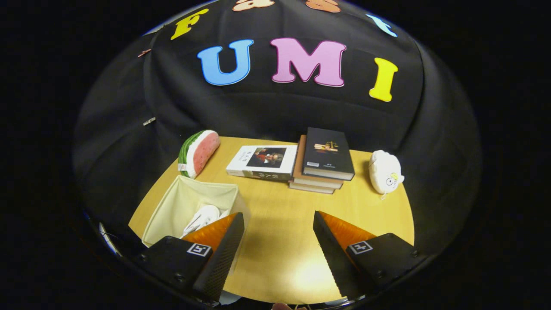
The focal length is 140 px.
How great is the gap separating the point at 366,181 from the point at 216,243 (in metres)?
0.592

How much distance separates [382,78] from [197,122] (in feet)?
3.831

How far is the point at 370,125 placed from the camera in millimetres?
667

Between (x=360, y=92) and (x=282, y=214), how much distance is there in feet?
2.395

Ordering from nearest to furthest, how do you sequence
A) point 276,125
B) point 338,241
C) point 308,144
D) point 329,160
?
point 338,241 → point 329,160 → point 308,144 → point 276,125

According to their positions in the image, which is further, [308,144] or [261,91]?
[261,91]

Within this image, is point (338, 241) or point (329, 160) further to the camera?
point (329, 160)

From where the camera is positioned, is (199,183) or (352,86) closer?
(199,183)

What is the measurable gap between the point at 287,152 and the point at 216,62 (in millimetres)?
674

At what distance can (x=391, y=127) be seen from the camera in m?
0.646

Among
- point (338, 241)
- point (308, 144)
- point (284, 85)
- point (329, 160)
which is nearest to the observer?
point (338, 241)

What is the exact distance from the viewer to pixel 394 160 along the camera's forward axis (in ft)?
1.367

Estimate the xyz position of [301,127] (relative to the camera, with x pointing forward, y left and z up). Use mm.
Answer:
(754, -120, 209)

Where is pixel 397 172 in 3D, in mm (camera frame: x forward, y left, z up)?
(389, -442, -51)

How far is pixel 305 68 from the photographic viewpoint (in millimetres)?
519

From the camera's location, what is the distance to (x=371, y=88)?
52.0cm

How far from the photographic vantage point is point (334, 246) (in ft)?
0.266

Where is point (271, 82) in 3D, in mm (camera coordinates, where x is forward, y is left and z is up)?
(593, 39, 442)

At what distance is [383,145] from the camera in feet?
2.421

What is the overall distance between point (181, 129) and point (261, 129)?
620 mm

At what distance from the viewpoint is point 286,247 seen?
32.6cm

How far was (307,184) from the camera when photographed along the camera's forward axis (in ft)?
1.496

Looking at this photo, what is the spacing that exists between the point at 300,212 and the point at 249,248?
0.205 metres
